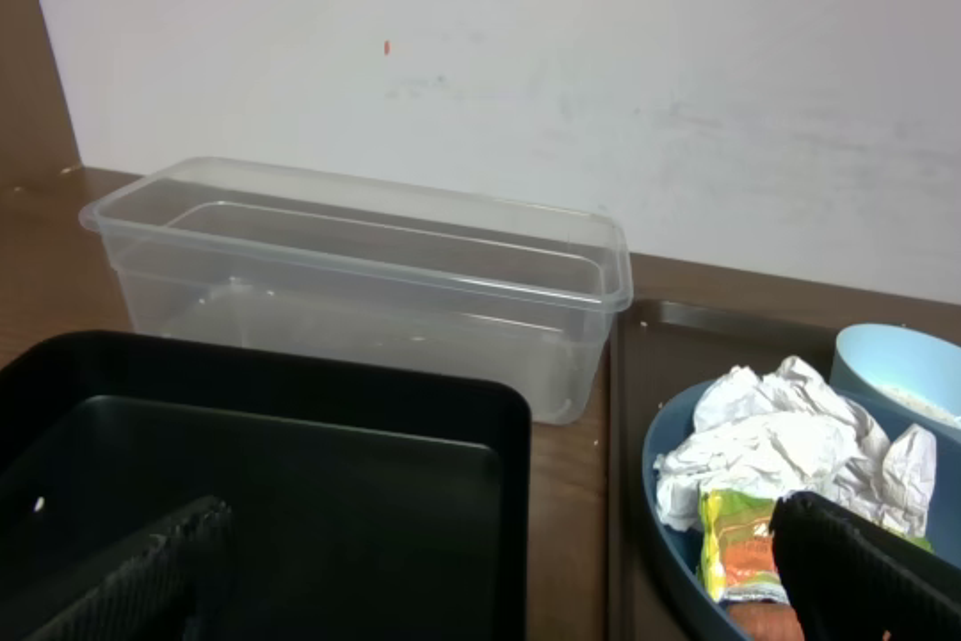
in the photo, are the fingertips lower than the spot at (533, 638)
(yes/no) No
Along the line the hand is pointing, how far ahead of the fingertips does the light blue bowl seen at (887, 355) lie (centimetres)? 30.0 centimetres
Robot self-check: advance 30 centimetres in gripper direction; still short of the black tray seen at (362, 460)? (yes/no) No
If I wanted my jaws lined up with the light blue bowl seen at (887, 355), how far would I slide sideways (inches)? Right by 11.2 inches
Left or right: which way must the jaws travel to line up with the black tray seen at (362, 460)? Left
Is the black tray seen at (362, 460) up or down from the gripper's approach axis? Down
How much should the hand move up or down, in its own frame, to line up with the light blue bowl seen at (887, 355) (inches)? Down by 5.4 inches
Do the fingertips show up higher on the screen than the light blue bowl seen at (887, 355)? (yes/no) No
